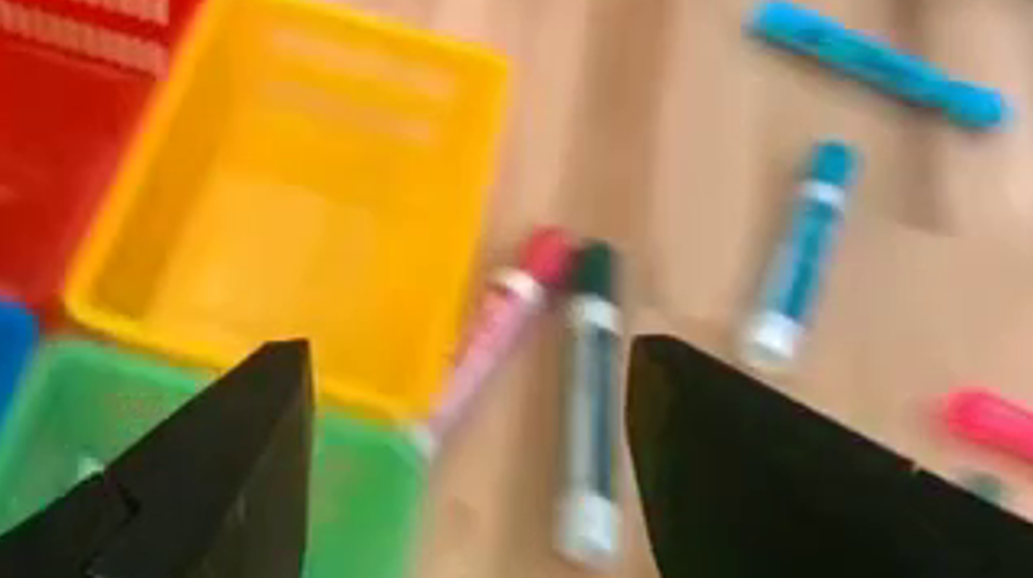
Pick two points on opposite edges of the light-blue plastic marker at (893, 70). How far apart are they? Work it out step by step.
Real size ~ 12.3 cm
Edges: (757, 12), (1005, 118)
Size in the image = sqrt((1005 - 757)**2 + (118 - 12)**2) = 270 px
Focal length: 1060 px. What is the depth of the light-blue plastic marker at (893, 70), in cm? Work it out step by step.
Depth = focal length * real size / size in the image = 1060 * 12.3 / 270 = 48.3 cm
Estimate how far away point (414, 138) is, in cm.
42.1
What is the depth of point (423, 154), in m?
0.422
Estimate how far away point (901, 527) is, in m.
0.066
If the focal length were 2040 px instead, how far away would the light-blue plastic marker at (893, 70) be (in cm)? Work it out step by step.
Depth = focal length * real size / size in the image = 2040 * 12.3 / 270 = 92.9 cm
